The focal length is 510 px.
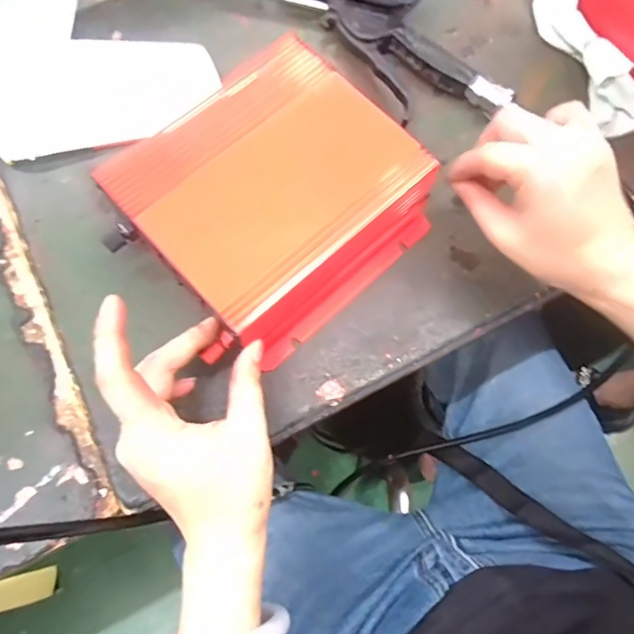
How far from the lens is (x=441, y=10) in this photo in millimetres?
452

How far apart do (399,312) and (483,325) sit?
6.1 cm

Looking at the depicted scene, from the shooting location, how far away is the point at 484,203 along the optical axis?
0.329 metres

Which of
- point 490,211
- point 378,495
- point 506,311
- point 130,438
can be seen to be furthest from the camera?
point 378,495

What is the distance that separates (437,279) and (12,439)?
1.011ft

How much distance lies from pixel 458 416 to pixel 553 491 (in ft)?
0.433

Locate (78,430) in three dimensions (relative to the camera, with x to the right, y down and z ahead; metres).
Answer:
(-0.157, 0.075, 0.337)

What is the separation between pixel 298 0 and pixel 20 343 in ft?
1.131

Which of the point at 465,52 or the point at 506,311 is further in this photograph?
the point at 465,52

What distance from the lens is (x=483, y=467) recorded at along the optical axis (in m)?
0.496

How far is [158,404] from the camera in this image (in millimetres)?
269

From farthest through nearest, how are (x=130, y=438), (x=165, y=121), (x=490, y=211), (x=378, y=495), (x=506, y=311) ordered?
(x=378, y=495) > (x=165, y=121) > (x=506, y=311) > (x=490, y=211) > (x=130, y=438)

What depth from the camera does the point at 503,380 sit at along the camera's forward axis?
1.868ft

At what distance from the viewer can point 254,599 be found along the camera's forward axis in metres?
0.281

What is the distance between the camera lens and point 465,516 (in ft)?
1.579

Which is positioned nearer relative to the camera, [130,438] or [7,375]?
[130,438]

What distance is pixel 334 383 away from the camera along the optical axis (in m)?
0.349

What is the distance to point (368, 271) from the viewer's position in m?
0.370

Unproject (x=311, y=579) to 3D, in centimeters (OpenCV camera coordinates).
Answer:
(-0.5, 23.7, 46.4)

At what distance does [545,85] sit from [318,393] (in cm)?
31.5

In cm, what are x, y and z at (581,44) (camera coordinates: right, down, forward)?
(20.7, -21.3, 40.1)

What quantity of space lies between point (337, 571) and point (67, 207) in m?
0.383

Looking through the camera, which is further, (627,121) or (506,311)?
(627,121)
